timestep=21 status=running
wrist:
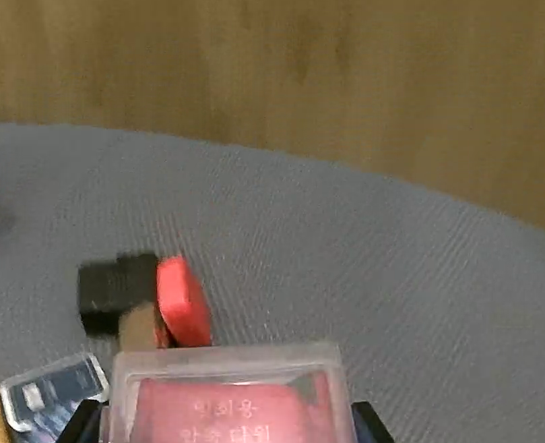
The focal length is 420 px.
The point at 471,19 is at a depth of 334 millimetres.
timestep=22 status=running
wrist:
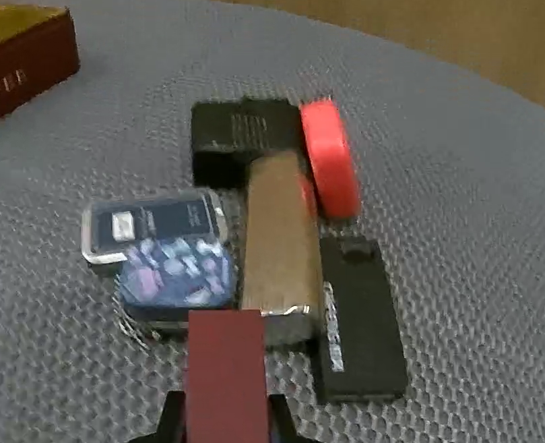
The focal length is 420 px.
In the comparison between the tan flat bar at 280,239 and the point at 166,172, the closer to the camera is the tan flat bar at 280,239.
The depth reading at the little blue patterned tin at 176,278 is 138 millimetres.
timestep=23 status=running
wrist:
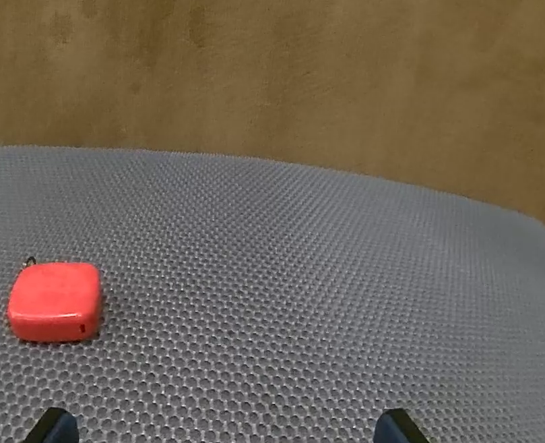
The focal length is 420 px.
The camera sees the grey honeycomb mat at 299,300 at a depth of 230 millimetres.
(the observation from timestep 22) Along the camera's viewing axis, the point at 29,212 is 174 millimetres out.
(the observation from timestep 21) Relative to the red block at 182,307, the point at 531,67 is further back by 144 millimetres.
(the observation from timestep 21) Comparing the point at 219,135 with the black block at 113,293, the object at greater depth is the point at 219,135.
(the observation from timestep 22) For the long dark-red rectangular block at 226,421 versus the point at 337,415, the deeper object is the point at 337,415.
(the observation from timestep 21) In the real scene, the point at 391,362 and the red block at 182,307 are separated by 136 millimetres, point to point.
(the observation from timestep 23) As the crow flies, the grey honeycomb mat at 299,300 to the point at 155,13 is 263 millimetres.
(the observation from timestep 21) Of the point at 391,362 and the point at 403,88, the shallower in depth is the point at 391,362.
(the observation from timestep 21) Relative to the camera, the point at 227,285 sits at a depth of 276 millimetres.
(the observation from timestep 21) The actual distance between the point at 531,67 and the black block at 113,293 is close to 432 millimetres.
